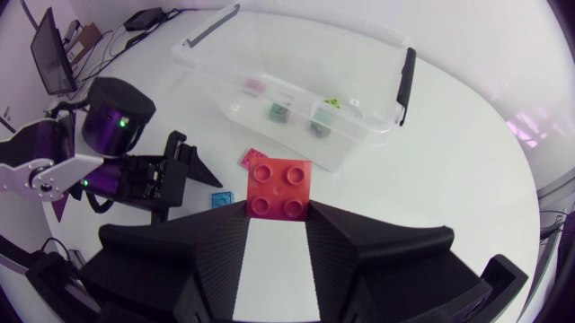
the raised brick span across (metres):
0.030
